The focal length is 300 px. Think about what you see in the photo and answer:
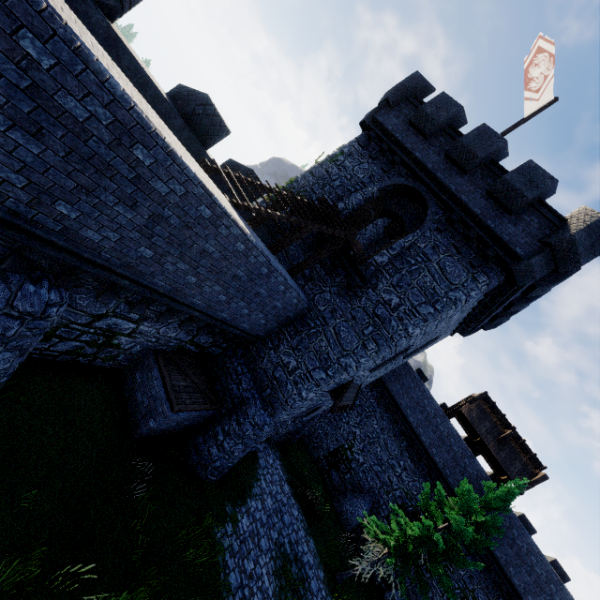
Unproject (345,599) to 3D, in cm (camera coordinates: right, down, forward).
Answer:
(230, 1516, 1518)

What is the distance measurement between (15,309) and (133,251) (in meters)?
2.28

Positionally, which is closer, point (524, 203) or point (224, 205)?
point (224, 205)

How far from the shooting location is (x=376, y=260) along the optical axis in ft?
41.9

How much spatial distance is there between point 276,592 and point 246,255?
12590mm

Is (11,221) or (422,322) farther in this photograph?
(422,322)

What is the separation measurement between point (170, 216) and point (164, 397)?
21.3ft

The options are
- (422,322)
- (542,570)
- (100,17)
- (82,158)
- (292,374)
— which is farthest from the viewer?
(542,570)

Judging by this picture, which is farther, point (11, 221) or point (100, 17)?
point (100, 17)

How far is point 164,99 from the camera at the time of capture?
768cm

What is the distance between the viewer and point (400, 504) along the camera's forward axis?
2173 cm

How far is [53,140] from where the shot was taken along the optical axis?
12.9ft

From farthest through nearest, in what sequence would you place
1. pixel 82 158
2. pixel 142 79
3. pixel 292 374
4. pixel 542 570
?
pixel 542 570 > pixel 292 374 > pixel 142 79 > pixel 82 158

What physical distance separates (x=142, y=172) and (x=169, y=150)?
1.86ft

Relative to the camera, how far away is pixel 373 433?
930 inches

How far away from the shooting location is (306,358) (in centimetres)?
1252

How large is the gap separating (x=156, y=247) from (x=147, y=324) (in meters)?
3.82

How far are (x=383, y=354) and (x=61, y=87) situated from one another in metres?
12.0

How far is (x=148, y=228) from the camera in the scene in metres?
5.75

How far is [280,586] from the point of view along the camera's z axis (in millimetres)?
11766

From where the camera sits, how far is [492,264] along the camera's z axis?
38.0 feet

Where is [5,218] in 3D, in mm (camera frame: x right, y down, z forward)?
(-4304, -1184, 4379)

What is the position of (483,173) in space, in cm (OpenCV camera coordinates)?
(751, -517, 1229)
